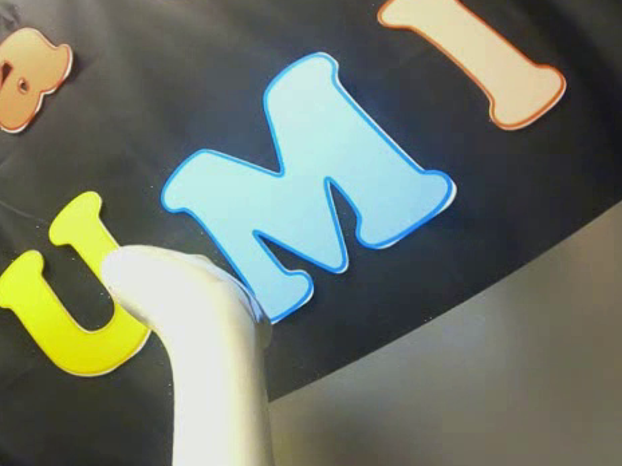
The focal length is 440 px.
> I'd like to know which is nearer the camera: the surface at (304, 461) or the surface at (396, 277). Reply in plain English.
The surface at (304, 461) is the nearer one.
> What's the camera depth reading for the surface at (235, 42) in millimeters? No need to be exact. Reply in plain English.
Maybe 627 mm.
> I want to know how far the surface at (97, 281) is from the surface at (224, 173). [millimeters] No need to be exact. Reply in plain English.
About 298 mm, straight-line.
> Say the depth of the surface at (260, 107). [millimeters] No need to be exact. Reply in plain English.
623 mm or so.
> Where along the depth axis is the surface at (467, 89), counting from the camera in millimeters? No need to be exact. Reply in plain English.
579 mm or so.
